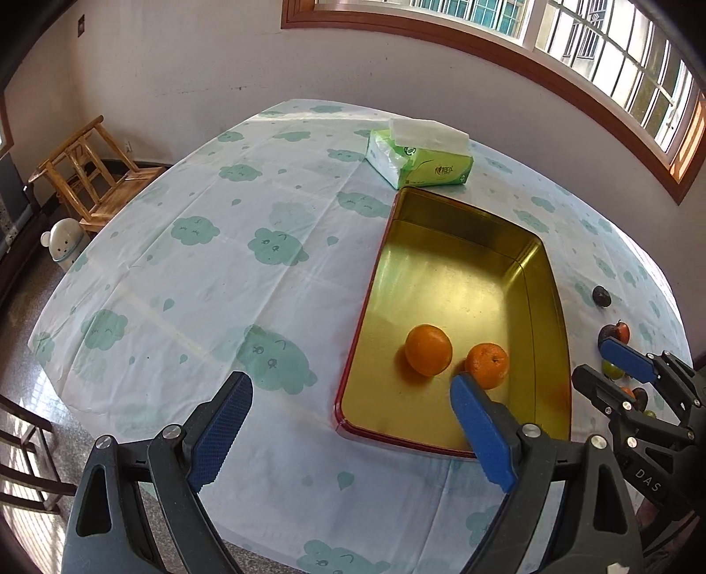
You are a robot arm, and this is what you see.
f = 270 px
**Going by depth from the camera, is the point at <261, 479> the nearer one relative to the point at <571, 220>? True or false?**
true

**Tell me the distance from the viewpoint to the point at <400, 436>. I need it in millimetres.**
around 177 mm

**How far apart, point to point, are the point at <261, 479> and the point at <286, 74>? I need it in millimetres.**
around 1067 mm

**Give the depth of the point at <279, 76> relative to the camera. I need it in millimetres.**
around 694 mm

